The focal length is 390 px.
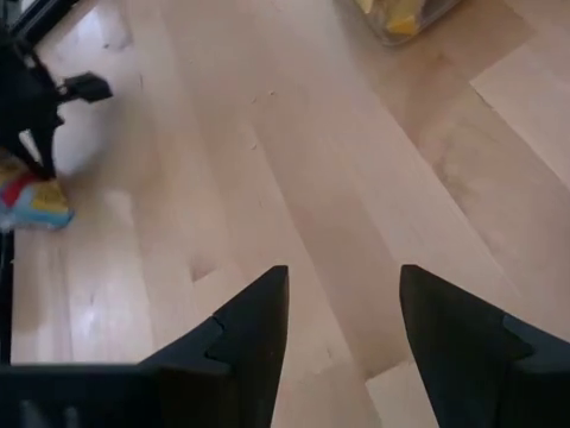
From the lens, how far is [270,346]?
70 millimetres

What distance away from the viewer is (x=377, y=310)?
0.215 metres

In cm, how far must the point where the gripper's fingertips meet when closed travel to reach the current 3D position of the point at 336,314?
12.7

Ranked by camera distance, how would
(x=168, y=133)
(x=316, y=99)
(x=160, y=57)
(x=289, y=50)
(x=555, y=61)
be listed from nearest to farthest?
1. (x=555, y=61)
2. (x=316, y=99)
3. (x=289, y=50)
4. (x=168, y=133)
5. (x=160, y=57)

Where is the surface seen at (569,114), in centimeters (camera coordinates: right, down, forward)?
(14.9, -5.2, 19.1)

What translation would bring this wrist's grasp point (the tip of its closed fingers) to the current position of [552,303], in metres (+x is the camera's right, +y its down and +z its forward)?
(0.106, 0.023, 0.063)

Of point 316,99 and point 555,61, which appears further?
point 316,99

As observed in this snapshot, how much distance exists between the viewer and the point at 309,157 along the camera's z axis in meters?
0.275

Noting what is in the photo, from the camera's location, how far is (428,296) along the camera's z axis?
82 millimetres

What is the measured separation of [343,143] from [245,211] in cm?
8.9

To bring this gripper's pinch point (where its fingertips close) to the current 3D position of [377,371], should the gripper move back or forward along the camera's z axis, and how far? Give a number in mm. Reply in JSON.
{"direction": "forward", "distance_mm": 97}

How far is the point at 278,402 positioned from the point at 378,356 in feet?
0.227

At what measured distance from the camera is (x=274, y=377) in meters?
0.075

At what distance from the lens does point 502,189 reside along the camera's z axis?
19.8cm

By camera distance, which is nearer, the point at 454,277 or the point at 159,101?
the point at 454,277

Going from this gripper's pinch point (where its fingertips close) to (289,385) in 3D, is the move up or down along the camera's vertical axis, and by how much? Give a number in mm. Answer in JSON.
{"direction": "down", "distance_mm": 84}

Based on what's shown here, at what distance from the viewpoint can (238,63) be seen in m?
0.353

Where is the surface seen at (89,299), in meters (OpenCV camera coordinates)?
(-0.175, 0.077, 0.362)

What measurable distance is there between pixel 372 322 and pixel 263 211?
4.48 inches

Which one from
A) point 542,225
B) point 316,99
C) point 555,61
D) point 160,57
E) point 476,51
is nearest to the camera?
point 542,225

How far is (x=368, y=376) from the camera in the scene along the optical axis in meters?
0.207

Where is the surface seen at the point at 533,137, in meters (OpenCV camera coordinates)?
(0.134, -0.041, 0.197)

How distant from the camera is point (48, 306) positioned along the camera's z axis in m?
0.394

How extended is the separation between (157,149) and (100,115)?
13.0 cm

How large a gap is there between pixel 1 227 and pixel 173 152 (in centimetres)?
20.4

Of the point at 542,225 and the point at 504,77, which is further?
the point at 504,77
